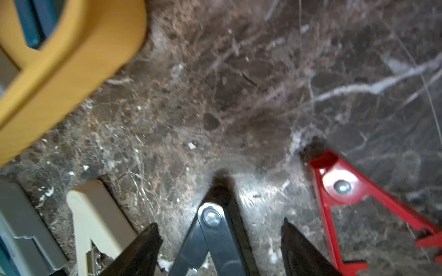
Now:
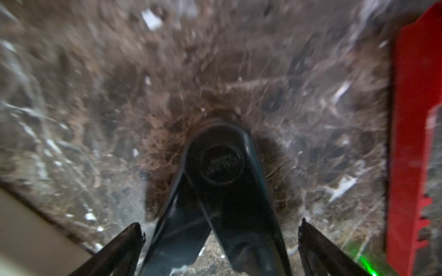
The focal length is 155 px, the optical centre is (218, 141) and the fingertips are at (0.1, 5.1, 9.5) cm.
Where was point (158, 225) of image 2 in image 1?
[184, 242]
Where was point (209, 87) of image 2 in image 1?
[215, 175]
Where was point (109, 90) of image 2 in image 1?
[170, 170]
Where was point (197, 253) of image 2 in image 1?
[202, 262]
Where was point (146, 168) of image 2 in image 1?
[182, 208]
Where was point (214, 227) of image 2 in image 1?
[209, 249]
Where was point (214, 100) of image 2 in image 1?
[217, 180]
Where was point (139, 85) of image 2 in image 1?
[183, 170]
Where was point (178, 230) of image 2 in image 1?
[193, 247]
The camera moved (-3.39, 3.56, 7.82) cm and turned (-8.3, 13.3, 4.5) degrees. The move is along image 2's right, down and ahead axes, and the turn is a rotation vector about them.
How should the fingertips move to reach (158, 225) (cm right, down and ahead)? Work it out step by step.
Same point in image 1: (184, 242)
Lens distortion: small
With the camera's turn undone = (184, 242) rotated by (8.3, -13.3, -4.5) degrees = (156, 222)
Parallax in y = 222 − 225 = -3 px, too small to triangulate
Estimated depth ≈ 7.7 cm
Right of the camera ≈ -3.0 cm
Down from the camera ≈ 3.9 cm
Offset = (right, down, depth) − fingertips = (-3.0, 3.9, 7.7) − (0.1, 5.1, 9.5) = (-3.1, -1.2, -1.8) cm
Between the fingers? no
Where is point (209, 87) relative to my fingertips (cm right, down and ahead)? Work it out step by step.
Same point in image 1: (215, 175)
Lens distortion: small, but non-square pixels can throw off triangulation
Estimated depth ≈ 7.8 cm
Right of the camera ≈ -0.5 cm
Down from the camera ≈ -2.5 cm
Offset = (right, down, depth) − fingertips = (-0.5, -2.5, 7.8) − (0.1, 5.1, 9.5) = (-0.6, -7.6, -1.7) cm
Between the fingers? no
